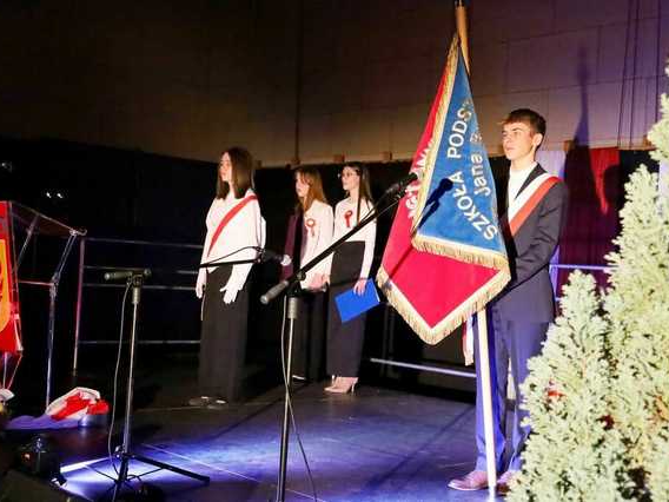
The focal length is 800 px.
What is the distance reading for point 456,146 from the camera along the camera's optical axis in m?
3.10

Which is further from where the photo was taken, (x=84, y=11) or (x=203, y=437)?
(x=84, y=11)

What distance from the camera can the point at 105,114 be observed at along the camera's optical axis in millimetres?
7813

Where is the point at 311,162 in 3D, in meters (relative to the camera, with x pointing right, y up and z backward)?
(-0.25, 0.95, -8.58)

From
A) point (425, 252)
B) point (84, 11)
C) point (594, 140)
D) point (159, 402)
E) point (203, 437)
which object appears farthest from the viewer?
point (84, 11)

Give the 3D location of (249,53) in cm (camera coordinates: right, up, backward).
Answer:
(-97, 223, -908)

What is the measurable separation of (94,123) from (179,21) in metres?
1.61

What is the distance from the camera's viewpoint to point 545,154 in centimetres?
601

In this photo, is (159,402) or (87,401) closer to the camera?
(87,401)

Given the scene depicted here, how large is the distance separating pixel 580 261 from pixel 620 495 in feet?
15.2

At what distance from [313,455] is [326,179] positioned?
413 cm

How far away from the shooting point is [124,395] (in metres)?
5.23

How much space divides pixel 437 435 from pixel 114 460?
69.4 inches

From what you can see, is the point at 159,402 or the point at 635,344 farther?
the point at 159,402

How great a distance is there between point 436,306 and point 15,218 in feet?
7.54

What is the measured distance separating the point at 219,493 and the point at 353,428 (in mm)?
1500

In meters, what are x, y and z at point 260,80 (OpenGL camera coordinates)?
(-0.83, 1.93, -9.09)

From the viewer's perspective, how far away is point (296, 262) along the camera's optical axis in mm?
7191

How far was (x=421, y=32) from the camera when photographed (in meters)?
7.84

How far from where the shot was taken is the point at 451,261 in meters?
3.22

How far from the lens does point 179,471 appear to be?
3.17 metres

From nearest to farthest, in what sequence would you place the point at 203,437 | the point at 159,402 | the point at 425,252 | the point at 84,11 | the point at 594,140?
the point at 425,252 < the point at 203,437 < the point at 159,402 < the point at 594,140 < the point at 84,11

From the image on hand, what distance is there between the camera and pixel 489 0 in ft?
23.8
